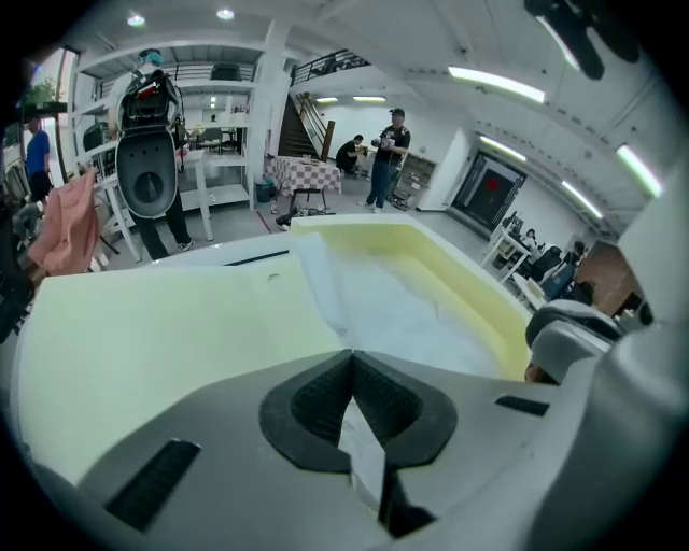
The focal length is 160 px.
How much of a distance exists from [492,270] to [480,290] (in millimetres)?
3815

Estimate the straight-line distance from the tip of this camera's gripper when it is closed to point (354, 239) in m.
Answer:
0.144

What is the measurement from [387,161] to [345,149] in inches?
62.66

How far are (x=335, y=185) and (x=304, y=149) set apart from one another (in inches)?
138.04

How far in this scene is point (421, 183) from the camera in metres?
3.427

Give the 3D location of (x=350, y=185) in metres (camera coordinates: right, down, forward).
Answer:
(0.038, -1.899, 3.227)

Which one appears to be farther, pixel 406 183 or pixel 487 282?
pixel 406 183

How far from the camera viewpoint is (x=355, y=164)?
3.478 m

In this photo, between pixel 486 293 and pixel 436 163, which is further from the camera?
pixel 436 163

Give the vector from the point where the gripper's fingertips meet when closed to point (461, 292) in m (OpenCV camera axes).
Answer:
(0.173, -0.024, 0.120)

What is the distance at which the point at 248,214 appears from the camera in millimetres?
1702

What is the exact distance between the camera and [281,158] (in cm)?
157.4

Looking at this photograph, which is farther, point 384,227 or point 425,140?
point 425,140

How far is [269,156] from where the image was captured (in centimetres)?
339.3

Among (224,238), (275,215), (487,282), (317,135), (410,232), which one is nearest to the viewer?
(487,282)

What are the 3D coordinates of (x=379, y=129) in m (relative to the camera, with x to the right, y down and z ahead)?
(0.855, -4.018, 3.587)

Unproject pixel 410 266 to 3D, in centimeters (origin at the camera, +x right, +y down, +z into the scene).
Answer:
(10.4, -1.3, 26.1)

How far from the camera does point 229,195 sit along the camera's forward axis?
5.367ft

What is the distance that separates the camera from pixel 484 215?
5.258 meters

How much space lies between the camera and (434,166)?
3.199 m

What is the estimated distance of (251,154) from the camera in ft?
5.108

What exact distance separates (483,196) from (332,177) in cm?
675.1

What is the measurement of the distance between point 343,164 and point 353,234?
158.96 inches

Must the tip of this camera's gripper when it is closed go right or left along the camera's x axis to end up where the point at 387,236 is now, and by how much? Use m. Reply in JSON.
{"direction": "right", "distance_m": 0.050}

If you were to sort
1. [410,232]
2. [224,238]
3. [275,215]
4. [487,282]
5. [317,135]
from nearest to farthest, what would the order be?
[487,282]
[410,232]
[224,238]
[275,215]
[317,135]

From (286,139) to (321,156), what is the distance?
1.143 m
